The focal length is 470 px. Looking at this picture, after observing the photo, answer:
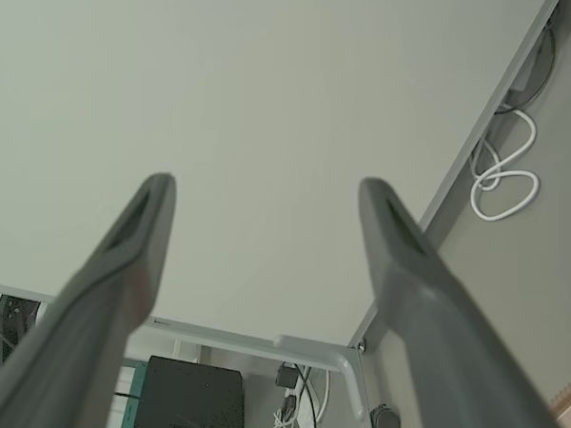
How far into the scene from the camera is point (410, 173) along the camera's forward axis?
0.840 meters

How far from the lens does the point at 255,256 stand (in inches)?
36.57

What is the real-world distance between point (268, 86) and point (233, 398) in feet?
6.323

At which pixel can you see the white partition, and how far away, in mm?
[93, 18], 642 mm

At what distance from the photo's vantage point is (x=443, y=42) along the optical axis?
2.298ft

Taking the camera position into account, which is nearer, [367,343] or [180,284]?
[180,284]

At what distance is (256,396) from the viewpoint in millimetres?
2151

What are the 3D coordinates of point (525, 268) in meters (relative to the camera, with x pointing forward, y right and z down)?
(0.732, 0.365, 0.083)

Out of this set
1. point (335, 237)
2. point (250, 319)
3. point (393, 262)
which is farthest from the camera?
point (250, 319)

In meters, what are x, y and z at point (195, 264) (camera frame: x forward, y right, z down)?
(0.934, -0.181, 0.100)

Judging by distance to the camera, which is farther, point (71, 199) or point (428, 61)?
point (71, 199)

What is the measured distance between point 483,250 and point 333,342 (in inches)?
16.67

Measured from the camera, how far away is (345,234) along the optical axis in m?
0.911

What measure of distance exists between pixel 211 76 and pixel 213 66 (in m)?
0.017

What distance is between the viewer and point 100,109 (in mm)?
727

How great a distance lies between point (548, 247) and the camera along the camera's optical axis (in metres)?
0.695

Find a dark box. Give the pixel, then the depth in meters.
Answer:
(193, 421), 2.082 meters

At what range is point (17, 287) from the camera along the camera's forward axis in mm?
939

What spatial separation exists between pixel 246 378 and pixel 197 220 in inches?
67.08
